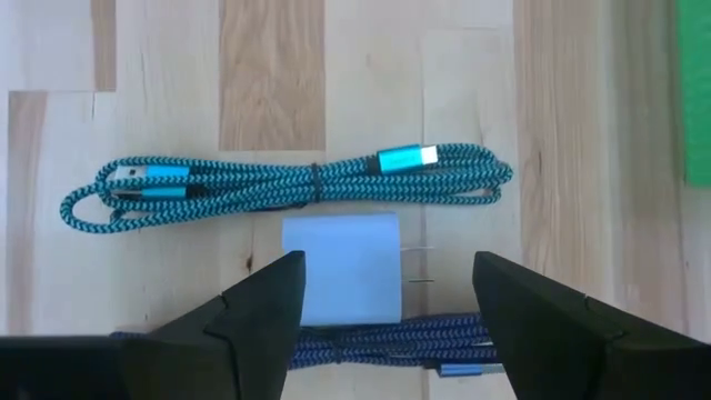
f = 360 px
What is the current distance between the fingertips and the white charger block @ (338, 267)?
About 2.8 centimeters

